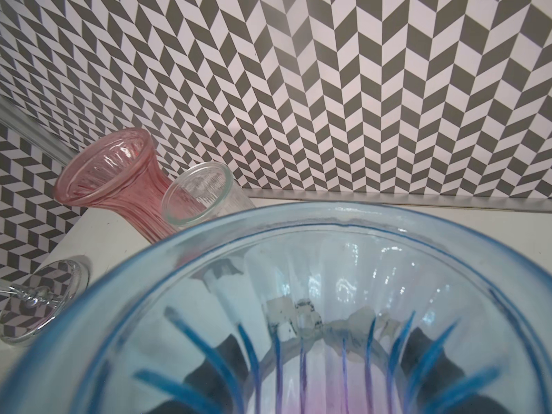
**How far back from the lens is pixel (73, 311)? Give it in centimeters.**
The depth is 9.1 centimeters.

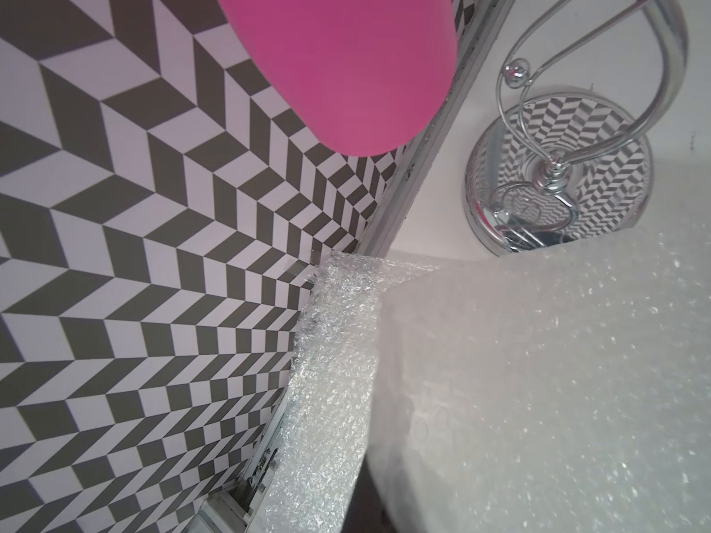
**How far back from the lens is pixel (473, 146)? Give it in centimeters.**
The depth is 31.1 centimeters.

